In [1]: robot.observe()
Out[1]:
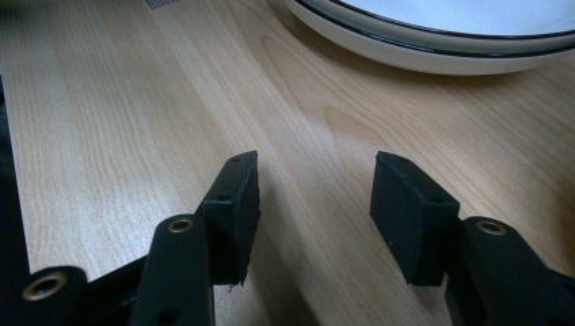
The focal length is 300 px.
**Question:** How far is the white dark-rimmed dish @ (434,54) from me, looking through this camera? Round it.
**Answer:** 4in.

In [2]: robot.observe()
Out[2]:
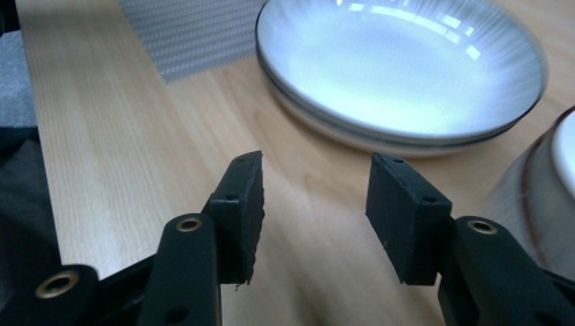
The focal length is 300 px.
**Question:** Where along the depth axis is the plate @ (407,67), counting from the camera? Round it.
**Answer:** 9in.

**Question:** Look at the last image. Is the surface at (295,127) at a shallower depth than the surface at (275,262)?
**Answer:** No.

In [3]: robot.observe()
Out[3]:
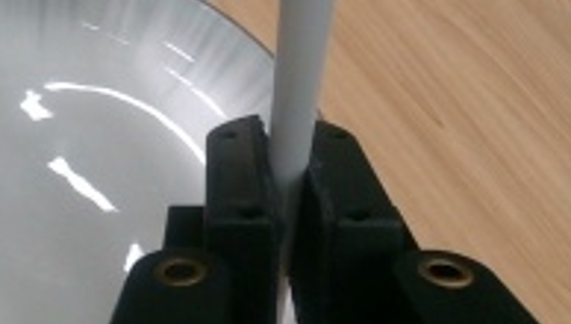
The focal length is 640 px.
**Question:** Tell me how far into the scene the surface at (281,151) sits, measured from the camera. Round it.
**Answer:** 3in.

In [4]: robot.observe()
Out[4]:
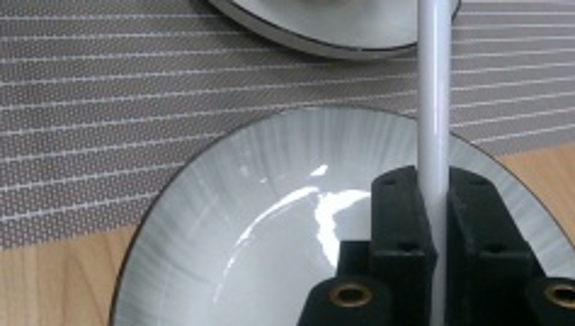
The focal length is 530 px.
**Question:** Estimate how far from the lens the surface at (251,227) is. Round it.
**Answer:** 8in.

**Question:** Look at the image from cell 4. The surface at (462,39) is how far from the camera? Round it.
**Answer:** 13in.

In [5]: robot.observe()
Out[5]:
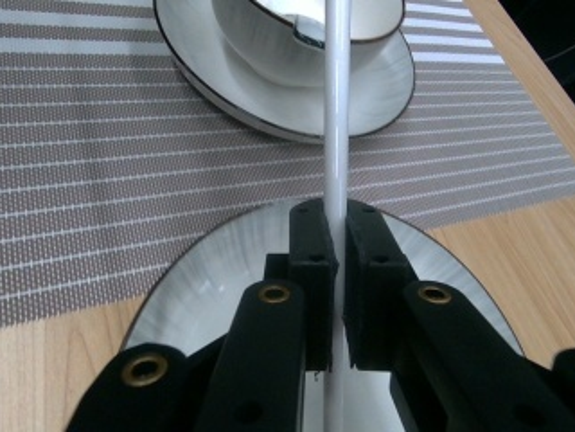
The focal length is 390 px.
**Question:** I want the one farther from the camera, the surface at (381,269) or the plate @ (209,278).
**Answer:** The plate @ (209,278).

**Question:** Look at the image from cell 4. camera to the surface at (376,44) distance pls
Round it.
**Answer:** 12in.

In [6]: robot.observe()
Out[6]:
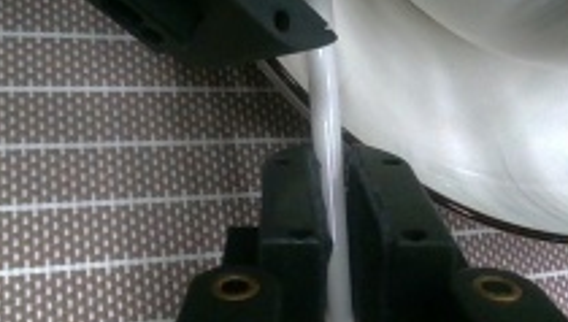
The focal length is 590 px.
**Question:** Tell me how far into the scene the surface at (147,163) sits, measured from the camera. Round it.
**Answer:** 5in.

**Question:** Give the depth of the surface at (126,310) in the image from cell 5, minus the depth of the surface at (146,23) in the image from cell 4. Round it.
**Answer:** -4in.

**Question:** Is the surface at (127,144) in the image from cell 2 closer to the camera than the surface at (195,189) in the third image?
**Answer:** Yes.

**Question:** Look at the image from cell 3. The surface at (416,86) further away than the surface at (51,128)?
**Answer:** Yes.

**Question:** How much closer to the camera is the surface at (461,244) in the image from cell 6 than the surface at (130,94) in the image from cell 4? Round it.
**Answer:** 4in.

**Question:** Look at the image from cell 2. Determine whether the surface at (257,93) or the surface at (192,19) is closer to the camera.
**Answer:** The surface at (257,93).

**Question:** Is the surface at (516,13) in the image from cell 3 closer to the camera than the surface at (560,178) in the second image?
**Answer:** No.

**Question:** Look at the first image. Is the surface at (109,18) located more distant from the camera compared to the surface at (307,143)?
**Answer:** Yes.

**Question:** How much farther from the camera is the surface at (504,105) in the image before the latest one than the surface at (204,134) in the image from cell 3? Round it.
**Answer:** 5in.

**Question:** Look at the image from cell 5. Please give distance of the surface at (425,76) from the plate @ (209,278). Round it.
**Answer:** 11in.

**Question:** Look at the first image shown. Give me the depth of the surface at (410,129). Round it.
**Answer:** 5in.

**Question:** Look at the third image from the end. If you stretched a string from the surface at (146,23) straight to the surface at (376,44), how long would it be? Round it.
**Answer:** 5in.

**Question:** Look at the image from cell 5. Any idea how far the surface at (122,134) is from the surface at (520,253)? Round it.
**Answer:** 11in.

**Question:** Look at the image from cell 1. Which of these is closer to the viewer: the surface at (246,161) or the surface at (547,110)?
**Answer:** The surface at (246,161).

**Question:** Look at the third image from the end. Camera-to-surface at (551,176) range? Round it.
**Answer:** 11in.

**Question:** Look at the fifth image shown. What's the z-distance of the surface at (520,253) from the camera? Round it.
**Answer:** 11in.

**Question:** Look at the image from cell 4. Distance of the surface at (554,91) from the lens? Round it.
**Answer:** 13in.

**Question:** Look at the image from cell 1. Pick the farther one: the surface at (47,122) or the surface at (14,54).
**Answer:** The surface at (14,54).

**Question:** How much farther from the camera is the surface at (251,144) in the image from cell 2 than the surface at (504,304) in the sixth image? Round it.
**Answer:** 5in.

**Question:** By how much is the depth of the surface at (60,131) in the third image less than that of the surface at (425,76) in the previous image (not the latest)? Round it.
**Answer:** 5in.

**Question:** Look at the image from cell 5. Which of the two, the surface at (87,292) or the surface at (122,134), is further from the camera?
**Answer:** The surface at (122,134).

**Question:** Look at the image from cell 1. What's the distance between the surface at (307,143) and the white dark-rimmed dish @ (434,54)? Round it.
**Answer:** 2in.

